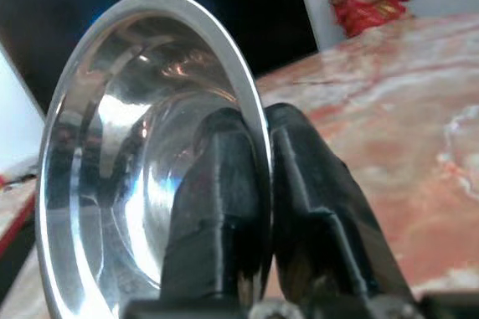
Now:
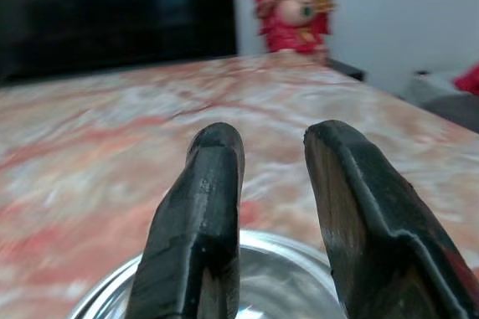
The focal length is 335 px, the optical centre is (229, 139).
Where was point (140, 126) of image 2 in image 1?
[321, 117]
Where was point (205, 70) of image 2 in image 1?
[323, 61]
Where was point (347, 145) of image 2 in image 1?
on the gripper
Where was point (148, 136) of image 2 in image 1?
[344, 122]
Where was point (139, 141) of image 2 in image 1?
[339, 128]
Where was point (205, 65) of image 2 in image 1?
[317, 57]
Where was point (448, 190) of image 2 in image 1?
out of view
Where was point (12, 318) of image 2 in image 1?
out of view
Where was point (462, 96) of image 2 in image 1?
out of view
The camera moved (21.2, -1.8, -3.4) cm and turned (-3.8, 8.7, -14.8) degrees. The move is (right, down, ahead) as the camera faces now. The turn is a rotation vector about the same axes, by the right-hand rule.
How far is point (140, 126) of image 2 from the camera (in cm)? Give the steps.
In image 1: (321, 117)
Lens distortion: small
Corrected for the turn = (321, 117) rotated by (3.8, -8.7, 14.8) degrees = (274, 113)
Parallax in x = 274 - 140 = 134 px
Pixels from centre = 274 - 229 = 45 px
Depth = (focal length * move right - pixels from centre * move ahead) / parallax = (335 * 21.2 - 45 * (-3.4)) / 134 = (7102 - (-153)) / 134 = 7255 / 134 = 54.1 cm
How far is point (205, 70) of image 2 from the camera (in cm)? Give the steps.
In image 1: (323, 61)
Lens distortion: small
Corrected for the turn = (323, 61) rotated by (3.8, -8.7, 14.8) degrees = (291, 60)
Parallax in x = 291 - 205 = 86 px
Pixels from centre = 291 - 229 = 62 px
Depth = (focal length * move right - pixels from centre * move ahead) / parallax = (335 * 21.2 - 62 * (-3.4)) / 86 = (7102 - (-210.8)) / 86 = 7312.8 / 86 = 85.0 cm
